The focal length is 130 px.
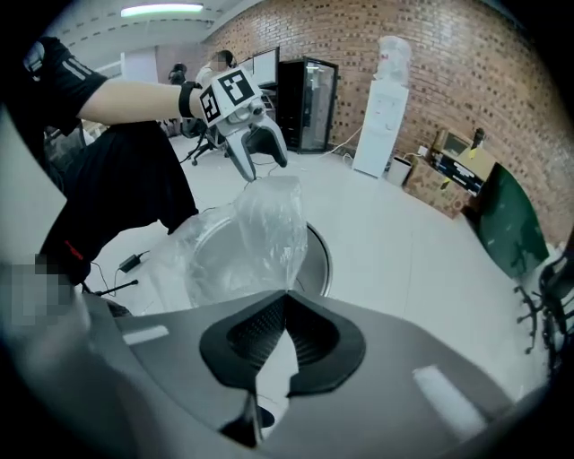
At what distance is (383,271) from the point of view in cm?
49.8

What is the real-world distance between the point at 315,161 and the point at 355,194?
630mm

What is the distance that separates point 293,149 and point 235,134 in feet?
5.083

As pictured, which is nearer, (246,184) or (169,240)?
(169,240)

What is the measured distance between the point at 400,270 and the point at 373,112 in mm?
1186

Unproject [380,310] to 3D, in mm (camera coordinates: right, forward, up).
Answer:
(340, 387, -313)

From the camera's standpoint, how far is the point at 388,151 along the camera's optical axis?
0.916m

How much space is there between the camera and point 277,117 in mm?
1399

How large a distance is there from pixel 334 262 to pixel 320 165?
41.22 inches

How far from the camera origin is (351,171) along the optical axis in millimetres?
1192

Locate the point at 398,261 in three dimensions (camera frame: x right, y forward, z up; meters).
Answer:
(0.529, 0.526, -0.174)

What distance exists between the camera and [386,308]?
15.31 inches

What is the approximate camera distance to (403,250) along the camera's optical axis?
56.7cm

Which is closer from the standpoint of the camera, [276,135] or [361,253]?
[276,135]

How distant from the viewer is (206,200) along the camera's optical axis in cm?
81.9

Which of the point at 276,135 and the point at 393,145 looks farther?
the point at 393,145

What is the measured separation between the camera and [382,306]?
1.305 feet

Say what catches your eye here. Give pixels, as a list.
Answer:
- trash bag [260, 233]
